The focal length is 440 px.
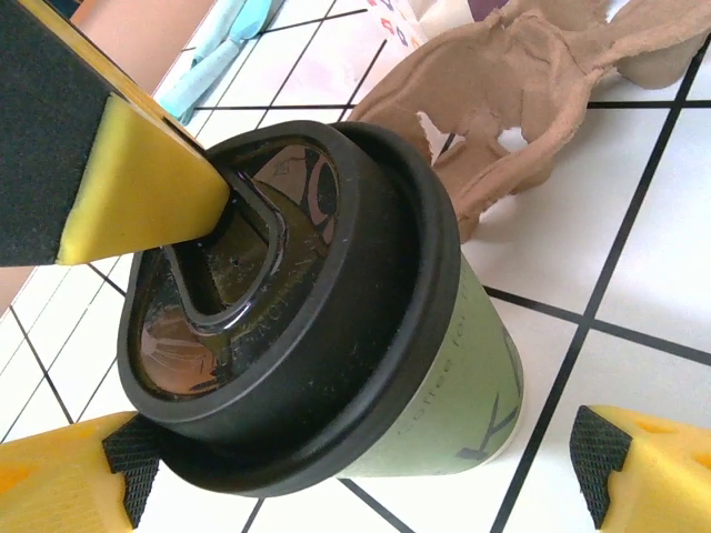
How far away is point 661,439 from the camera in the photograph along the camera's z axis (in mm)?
73

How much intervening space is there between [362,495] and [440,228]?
0.15m

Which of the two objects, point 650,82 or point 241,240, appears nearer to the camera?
point 241,240

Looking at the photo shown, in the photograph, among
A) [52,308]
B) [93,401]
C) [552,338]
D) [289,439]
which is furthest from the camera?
[52,308]

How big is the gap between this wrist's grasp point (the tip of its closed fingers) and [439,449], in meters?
0.03

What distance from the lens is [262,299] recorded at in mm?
81

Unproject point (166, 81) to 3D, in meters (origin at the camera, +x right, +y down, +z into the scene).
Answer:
(-0.253, -0.254, 0.583)

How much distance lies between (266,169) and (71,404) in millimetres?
347

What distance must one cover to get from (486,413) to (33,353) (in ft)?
1.57

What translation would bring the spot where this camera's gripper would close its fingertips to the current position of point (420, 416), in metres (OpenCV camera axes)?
(0.011, -0.005, -0.005)

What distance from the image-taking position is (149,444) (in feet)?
0.30

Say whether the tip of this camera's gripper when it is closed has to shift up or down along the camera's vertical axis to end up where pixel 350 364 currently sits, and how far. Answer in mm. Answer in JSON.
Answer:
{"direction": "up", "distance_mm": 19}

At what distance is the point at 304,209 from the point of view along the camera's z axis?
90 millimetres

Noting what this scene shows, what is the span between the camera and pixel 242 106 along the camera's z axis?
0.41 m

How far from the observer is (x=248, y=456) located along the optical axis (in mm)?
75

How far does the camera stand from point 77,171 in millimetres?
79

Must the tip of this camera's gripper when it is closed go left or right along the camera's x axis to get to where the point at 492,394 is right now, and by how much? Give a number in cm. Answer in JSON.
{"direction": "right", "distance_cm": 3.5}

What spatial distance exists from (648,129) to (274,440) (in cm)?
19.4

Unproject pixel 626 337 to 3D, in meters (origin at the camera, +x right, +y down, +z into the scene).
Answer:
(0.095, 0.023, 0.153)

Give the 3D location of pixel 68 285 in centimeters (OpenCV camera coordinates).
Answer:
(-30.4, 1.6, 46.1)

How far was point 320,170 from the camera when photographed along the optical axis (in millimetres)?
90

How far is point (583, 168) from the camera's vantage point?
18.9 cm

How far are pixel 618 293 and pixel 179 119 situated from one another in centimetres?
45.4

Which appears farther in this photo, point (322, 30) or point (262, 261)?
point (322, 30)

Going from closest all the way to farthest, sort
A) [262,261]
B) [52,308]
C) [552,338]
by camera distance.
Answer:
[262,261] < [552,338] < [52,308]

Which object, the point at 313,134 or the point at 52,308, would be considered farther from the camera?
the point at 52,308

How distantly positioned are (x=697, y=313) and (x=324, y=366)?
5.52 inches
